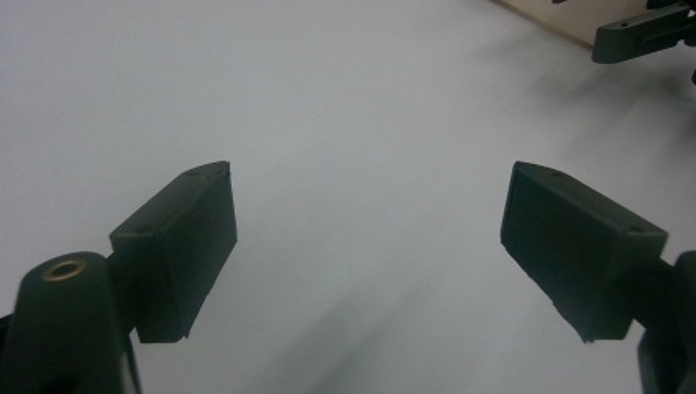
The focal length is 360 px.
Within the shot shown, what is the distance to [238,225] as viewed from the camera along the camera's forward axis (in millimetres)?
159

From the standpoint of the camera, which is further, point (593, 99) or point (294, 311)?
point (593, 99)

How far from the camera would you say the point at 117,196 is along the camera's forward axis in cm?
15.9

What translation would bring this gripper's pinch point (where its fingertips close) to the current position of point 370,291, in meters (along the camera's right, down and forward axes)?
(0.005, 0.044, 0.040)

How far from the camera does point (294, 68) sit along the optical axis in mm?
241

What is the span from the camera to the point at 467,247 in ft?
0.555

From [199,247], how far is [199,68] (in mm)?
184

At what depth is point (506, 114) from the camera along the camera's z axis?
9.54 inches

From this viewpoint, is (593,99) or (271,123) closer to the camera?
(271,123)

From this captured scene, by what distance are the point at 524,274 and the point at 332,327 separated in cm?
9.3

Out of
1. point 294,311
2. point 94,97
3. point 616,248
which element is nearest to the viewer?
point 616,248

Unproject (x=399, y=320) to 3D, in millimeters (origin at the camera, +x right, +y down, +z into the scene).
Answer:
(21, 49, 142)

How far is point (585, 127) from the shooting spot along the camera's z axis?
24.5cm

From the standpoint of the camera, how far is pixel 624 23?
0.660 feet

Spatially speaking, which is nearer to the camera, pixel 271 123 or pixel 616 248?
pixel 616 248

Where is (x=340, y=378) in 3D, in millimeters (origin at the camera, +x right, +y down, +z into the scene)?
(-3, 64, 126)

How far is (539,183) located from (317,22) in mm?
254

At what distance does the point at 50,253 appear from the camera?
0.455 ft

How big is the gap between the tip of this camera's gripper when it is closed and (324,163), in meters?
0.085

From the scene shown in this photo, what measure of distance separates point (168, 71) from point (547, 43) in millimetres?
313

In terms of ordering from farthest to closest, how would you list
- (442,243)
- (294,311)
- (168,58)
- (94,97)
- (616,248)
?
1. (168,58)
2. (94,97)
3. (442,243)
4. (294,311)
5. (616,248)

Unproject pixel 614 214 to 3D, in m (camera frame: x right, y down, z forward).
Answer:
(0.053, 0.003, 0.071)

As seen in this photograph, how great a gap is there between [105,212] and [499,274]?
0.177 meters

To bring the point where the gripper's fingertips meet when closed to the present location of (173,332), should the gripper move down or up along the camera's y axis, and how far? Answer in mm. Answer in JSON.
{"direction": "down", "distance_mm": 33}

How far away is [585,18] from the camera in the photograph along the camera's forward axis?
30.9 centimetres

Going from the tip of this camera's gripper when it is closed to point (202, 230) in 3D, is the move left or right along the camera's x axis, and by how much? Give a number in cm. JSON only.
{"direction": "left", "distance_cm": 3.8}

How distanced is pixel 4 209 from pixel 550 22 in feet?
1.370
